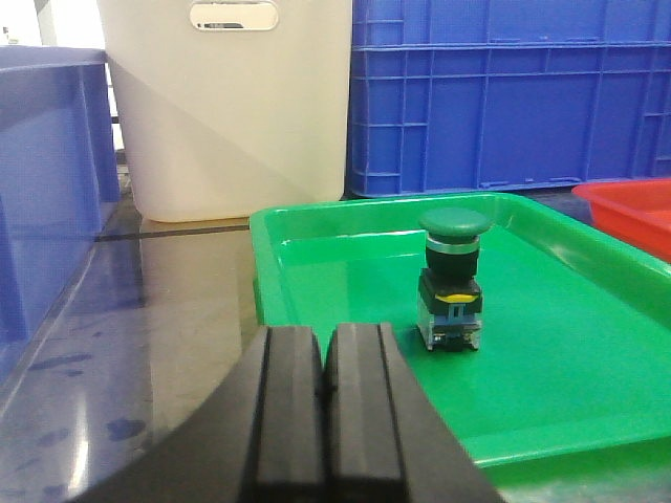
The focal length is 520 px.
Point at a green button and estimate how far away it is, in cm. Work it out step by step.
Location: (448, 224)
Edges: (419, 224), (492, 224)
Size in the image = 492 - 419 = 73 px
Physical size ~ 3.8 cm
Depth = focal length * physical size / size in the image = 520 * 3.8 / 73 = 27.1 cm
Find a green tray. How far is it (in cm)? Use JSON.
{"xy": [567, 376], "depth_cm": 27.1}
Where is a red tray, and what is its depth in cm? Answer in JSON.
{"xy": [632, 222], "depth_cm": 44.1}
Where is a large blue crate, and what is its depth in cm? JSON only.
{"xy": [383, 21], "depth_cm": 52.7}
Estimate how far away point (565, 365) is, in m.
0.281
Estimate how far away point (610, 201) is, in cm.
46.4
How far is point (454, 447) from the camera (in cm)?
7.1
